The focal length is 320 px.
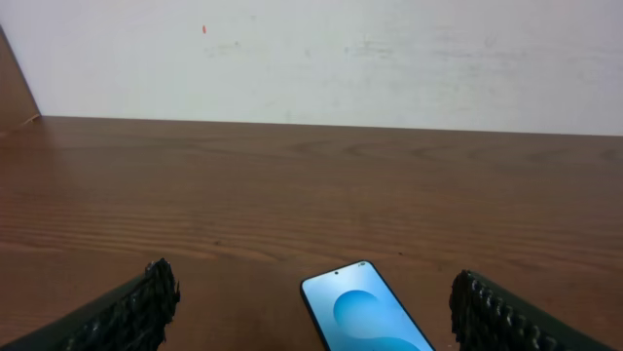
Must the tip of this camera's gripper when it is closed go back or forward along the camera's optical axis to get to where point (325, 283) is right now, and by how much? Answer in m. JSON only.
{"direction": "forward", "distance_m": 0.193}

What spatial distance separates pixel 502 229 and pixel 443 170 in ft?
0.449

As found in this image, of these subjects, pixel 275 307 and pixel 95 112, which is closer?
pixel 275 307

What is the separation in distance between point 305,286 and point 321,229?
0.286ft

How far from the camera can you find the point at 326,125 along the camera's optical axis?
618mm

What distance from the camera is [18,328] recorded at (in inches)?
9.94

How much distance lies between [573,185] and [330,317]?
0.427 metres

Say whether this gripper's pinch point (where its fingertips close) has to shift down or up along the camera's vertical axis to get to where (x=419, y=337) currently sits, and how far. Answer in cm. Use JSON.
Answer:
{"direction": "down", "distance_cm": 9.2}

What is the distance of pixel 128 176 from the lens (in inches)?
17.47

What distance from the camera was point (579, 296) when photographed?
29.2 cm

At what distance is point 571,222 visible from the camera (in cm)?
38.4

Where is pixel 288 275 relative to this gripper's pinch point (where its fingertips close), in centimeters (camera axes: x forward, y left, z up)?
(20.9, 2.4, -6.2)

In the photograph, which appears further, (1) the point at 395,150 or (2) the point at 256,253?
(1) the point at 395,150

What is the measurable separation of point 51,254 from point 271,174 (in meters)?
0.263

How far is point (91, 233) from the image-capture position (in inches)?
13.62

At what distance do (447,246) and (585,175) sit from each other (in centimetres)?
31.8

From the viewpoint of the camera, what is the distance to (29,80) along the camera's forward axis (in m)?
0.591

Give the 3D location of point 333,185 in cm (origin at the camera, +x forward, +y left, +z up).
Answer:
(44.1, -2.6, -1.4)

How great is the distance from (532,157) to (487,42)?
0.210 metres

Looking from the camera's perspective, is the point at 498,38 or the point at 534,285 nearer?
the point at 534,285

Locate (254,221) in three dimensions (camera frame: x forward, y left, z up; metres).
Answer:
(0.371, 0.070, -0.054)

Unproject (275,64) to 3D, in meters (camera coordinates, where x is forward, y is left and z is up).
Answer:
(0.563, 0.069, 0.197)

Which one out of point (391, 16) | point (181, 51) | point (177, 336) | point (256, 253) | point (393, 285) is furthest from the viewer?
point (181, 51)

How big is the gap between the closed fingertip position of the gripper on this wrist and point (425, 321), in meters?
0.216

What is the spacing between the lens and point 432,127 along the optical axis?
61.5cm

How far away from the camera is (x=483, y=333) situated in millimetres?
86

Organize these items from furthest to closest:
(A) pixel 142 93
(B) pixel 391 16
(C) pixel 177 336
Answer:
1. (A) pixel 142 93
2. (B) pixel 391 16
3. (C) pixel 177 336
